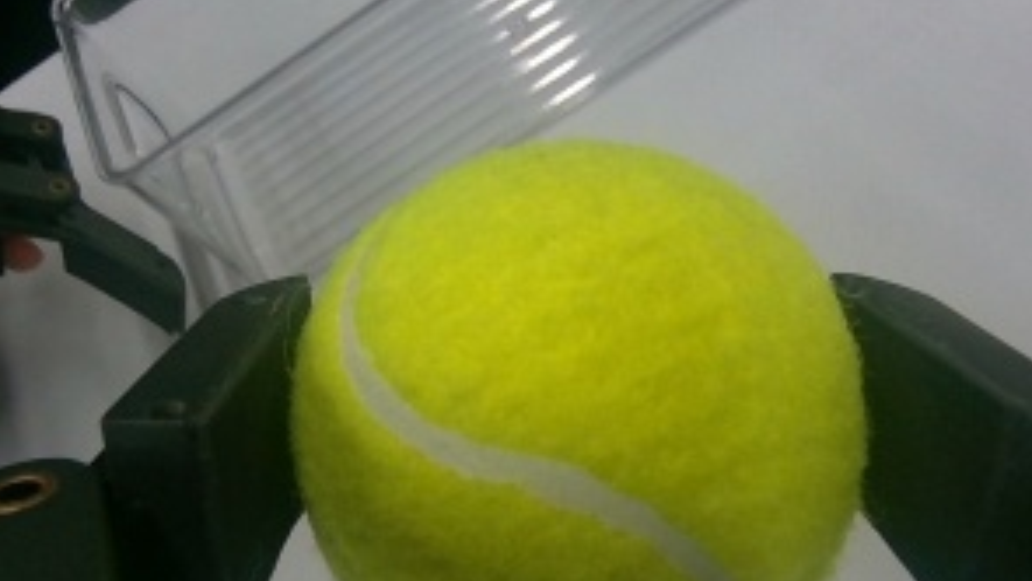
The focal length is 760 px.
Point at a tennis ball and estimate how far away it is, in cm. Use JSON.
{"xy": [578, 407], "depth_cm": 7.0}
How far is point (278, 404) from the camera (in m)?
0.087
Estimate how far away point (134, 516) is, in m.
0.071
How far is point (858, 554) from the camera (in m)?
0.170
